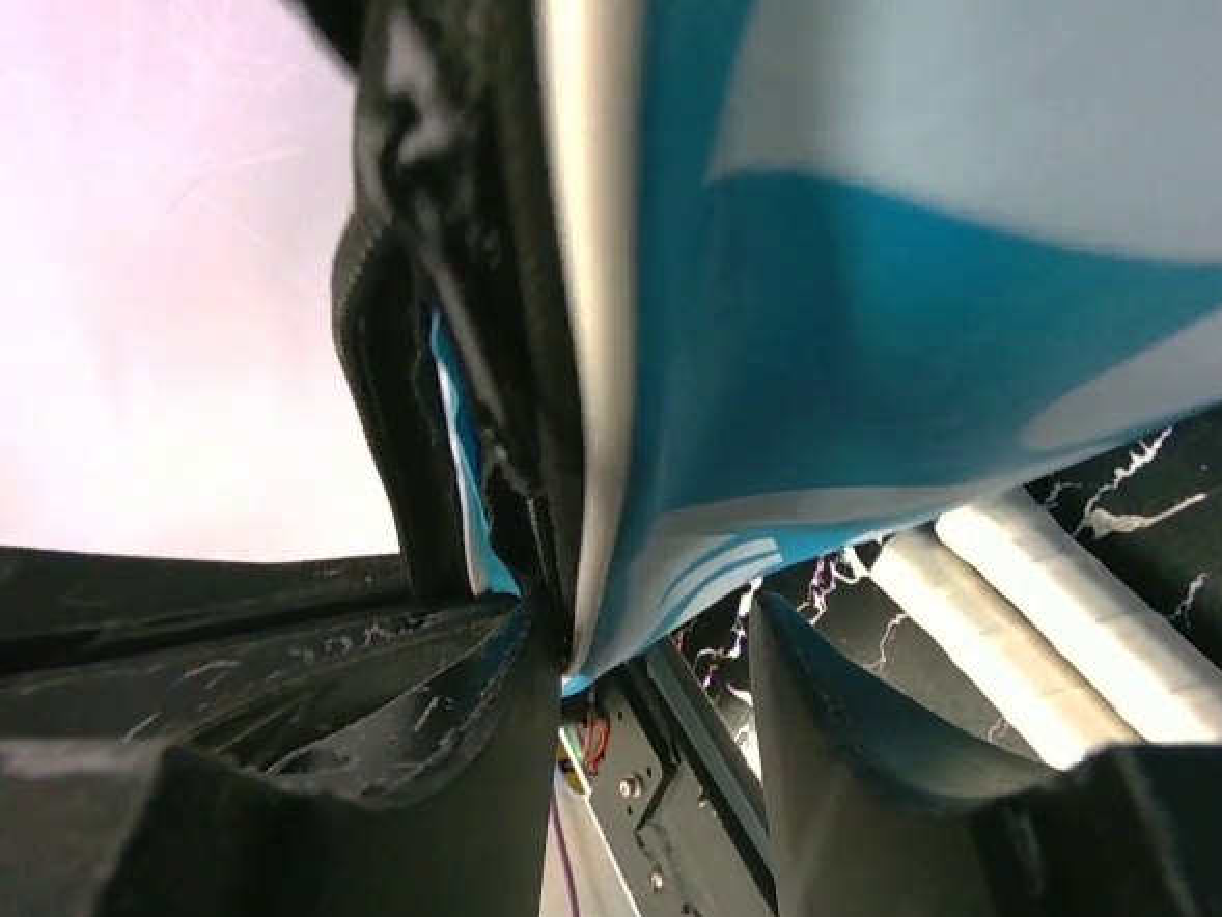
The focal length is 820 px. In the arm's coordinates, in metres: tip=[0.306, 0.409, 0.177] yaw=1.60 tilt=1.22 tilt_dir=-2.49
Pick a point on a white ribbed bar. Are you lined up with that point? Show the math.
White ribbed bar: pixel (1150, 673)
Where the gripper would land if it went straight down: (1109, 567)
Offset right in the image ≈ 0.014 m
Offset up in the image ≈ -0.026 m
Image right, in the arm's axes = (cos(yaw), sin(yaw)) = (cos(1.60), sin(1.60)) = (-0.029, 1.000)
Image up, in the arm's axes = (-sin(yaw), cos(yaw)) = (-1.000, -0.029)
Move = offset right × image right + offset up × image up = 0.014 × (-0.029, 1.000) + (-0.026) × (-1.000, -0.029) = (0.026, 0.015) m
New position = tip + move = (0.306, 0.409) + (0.026, 0.015) = (0.332, 0.424) m
Length of the move = √(0.026² + 0.015²) = 0.030 m
Lined up (within 0.02 m)? 0.030 ≥ 0.02, so no
